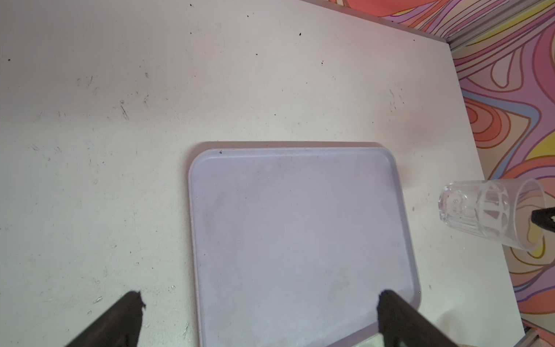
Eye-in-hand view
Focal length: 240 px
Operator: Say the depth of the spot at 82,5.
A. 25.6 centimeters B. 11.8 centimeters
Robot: A.
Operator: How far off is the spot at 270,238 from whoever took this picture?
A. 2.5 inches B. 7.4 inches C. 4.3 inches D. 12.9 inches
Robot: D.
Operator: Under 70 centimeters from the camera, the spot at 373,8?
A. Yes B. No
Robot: A.
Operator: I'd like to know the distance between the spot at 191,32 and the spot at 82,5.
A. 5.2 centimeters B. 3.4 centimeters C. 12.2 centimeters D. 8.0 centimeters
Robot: C.
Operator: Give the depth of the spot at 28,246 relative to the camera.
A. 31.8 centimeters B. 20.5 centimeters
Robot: B.
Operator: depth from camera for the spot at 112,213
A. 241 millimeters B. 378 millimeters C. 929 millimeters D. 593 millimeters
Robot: A.
